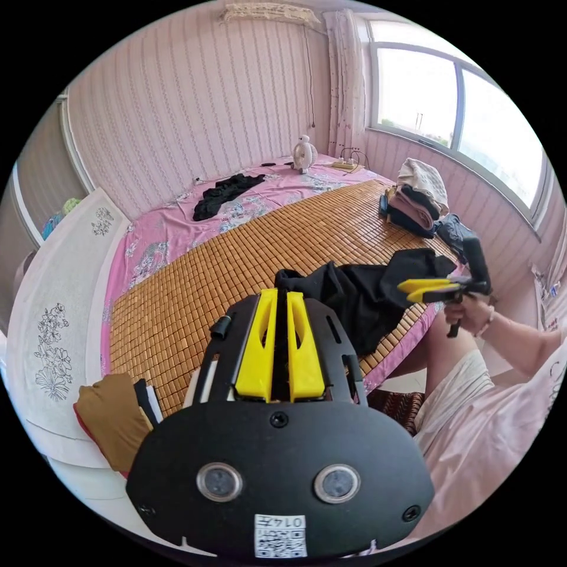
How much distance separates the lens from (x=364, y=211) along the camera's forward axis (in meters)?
0.87

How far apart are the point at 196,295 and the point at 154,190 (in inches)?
63.24

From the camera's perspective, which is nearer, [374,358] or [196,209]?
[374,358]

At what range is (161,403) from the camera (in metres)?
0.40

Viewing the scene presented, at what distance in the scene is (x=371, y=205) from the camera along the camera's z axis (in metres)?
0.90

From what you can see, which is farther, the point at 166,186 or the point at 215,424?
the point at 166,186

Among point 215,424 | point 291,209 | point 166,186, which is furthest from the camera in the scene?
point 166,186

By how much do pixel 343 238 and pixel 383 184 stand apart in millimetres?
921

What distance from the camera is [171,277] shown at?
2.349 feet

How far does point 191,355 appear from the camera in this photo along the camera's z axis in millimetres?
499

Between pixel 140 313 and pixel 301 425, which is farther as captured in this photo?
pixel 140 313

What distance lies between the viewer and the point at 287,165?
55.70 inches

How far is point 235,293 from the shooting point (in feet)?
2.05

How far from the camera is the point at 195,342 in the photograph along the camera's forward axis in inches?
20.69

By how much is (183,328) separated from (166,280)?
326 mm

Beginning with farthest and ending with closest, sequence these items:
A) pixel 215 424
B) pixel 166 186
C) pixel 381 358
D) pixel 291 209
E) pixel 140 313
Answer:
1. pixel 166 186
2. pixel 291 209
3. pixel 140 313
4. pixel 381 358
5. pixel 215 424

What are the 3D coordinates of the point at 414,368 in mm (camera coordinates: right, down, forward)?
(623, 381, 597)

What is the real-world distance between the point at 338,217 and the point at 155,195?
1.86 metres

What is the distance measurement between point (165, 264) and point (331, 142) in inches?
97.05

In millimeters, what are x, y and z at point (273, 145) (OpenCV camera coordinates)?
(-131, -1704, 1536)

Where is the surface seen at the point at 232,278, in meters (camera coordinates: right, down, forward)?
(-0.217, -0.043, 0.668)

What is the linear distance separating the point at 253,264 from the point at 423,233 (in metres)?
0.90

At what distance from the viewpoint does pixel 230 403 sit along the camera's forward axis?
0.05m
